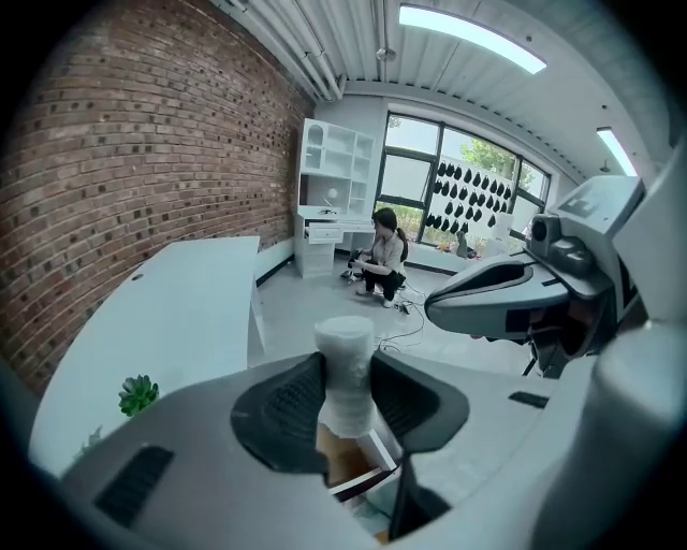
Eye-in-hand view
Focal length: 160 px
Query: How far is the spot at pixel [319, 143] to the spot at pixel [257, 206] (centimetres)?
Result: Roughly 110.5 cm in a straight line.
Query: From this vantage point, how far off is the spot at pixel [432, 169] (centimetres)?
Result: Around 225.1 cm.
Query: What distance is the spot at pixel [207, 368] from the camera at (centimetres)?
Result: The camera is 22.6 cm from the spot at pixel [207, 368].
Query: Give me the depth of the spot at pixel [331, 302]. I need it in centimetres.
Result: Its depth is about 166.0 cm.
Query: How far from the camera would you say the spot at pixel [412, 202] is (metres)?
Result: About 2.591 m from the camera.
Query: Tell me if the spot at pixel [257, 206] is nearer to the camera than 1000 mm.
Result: no
